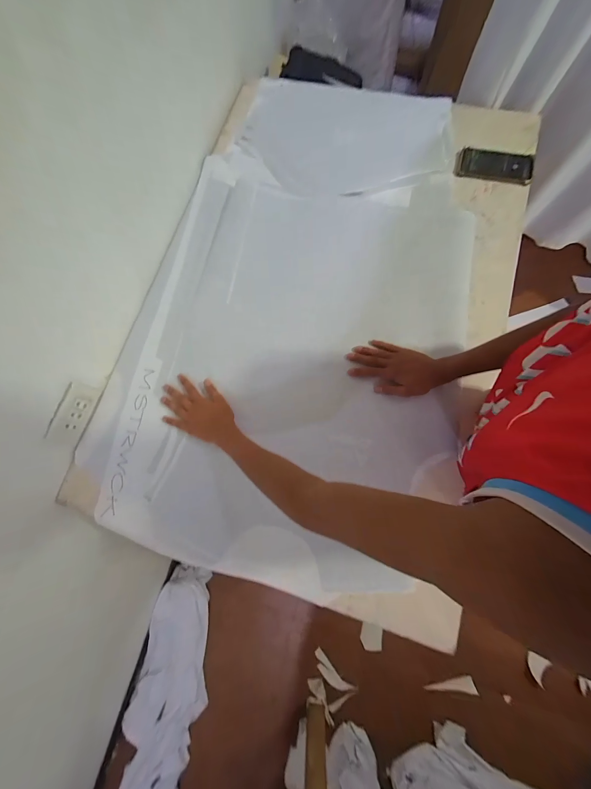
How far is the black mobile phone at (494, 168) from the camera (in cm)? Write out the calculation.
Edges: (455, 161), (533, 171)
Actual size across the view: about 18.6 cm
Size in the image = sqrt((533 - 455)^2 + (171 - 161)^2) = 79 px
Focal length: about 270 px
Distance from the camera = focal length * actual size / size in the image = 270 * 18.6 / 79 = 63.6 cm
